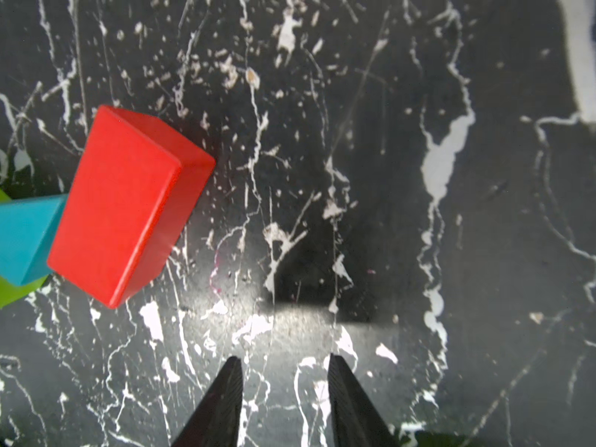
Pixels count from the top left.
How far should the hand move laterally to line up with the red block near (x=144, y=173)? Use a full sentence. To be in line with the red block near (x=144, y=173), the fingertips should slide 48 mm to the left.
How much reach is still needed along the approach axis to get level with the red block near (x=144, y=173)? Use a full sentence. The gripper's remaining advance to be level with the red block near (x=144, y=173) is 12 mm.
